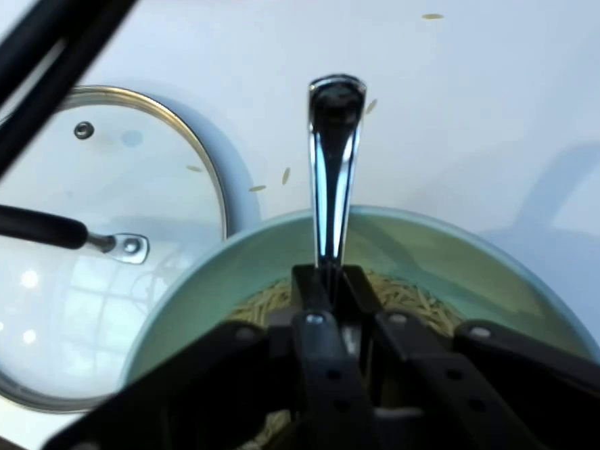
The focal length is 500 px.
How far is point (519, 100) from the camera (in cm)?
22.3
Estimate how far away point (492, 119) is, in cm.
22.5
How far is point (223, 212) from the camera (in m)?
0.240
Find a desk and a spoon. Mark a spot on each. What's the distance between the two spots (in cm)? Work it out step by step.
Desk: at (475, 108), depth ≈ 22.7 cm
Spoon: at (331, 169), depth ≈ 15.6 cm
Gap across the image ≈ 8.9 cm
Depth gap = 22.7 - 15.6 = 7.1 cm
Distance = √(gap across the image² + depth gap²) = √(8.9² + 7.1²) = 11.4 cm
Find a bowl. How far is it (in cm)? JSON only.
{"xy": [494, 284], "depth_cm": 17.5}
